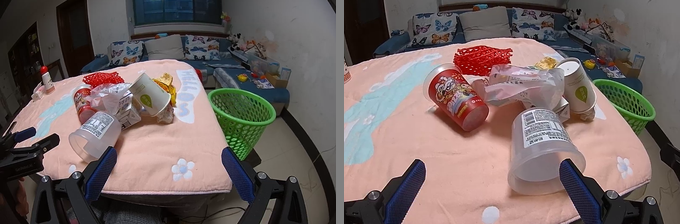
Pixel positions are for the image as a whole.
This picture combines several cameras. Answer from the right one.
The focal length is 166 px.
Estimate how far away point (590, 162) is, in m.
0.226
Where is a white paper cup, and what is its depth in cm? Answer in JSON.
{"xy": [579, 84], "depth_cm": 24.4}
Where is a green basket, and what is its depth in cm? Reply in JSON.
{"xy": [625, 103], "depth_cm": 50.7}
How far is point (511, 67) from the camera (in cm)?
29.3
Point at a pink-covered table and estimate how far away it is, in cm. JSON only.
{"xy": [411, 152], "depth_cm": 25.0}
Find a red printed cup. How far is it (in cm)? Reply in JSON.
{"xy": [456, 101], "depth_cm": 26.2}
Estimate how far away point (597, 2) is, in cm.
146.4
